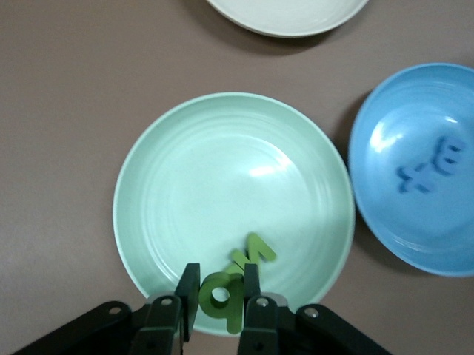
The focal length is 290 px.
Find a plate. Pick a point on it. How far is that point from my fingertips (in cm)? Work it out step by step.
Where the fingertips would meet: pixel (221, 289), depth: about 16.4 cm
Plate: pixel (412, 142), depth: about 28.4 cm
Forward = object depth - fingertip depth = 28.4 - 16.4 = 12.0 cm
Right of the fingertips: about 18.3 cm
Down from the fingertips: about -10.1 cm
Distance = sqrt(forward^2 + right^2 + down^2) = sqrt(12.0^2 + 18.3^2 + (-10.1)^2) = 24.1 cm
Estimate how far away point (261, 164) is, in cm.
26.1
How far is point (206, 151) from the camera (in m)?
0.26
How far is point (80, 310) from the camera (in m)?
0.24
